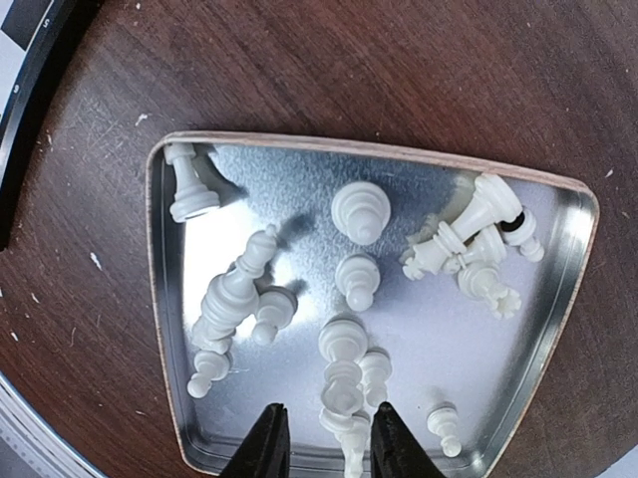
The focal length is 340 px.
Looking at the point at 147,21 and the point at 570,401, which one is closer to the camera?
the point at 147,21

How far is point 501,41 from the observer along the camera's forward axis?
0.324ft

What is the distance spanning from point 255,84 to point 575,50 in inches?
5.06

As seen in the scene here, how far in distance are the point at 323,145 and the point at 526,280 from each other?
0.097 meters

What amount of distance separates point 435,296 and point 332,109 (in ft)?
0.259

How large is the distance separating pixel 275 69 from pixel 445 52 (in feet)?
0.197

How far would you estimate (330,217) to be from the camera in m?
0.118

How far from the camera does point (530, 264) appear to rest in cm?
11.9

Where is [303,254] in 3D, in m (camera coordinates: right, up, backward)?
(-0.007, -0.006, -0.122)

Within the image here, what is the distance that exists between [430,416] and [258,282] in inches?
4.08

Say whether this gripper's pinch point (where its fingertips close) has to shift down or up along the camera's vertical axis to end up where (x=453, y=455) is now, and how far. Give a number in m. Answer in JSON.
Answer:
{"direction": "down", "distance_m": 0.043}

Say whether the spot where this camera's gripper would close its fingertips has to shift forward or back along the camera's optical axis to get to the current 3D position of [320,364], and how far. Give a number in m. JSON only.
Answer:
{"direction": "forward", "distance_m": 0.044}

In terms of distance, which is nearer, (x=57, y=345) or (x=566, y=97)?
(x=566, y=97)

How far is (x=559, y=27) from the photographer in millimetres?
94

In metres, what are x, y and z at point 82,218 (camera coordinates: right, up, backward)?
(-0.109, 0.008, -0.126)

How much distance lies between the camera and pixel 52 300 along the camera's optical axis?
0.140 metres

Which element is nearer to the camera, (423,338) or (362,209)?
(362,209)

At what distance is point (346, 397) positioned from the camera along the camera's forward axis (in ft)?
0.315

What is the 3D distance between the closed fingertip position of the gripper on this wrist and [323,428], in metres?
0.068

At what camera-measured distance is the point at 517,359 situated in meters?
0.131

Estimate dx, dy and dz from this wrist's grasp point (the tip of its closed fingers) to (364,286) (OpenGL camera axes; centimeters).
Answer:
(1.1, 3.9, -1.6)

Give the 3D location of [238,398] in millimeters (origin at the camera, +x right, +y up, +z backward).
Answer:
(-40, -77, -145)

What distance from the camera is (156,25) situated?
10.3cm

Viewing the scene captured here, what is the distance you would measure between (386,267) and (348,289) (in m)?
0.022

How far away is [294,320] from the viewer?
13.0 cm
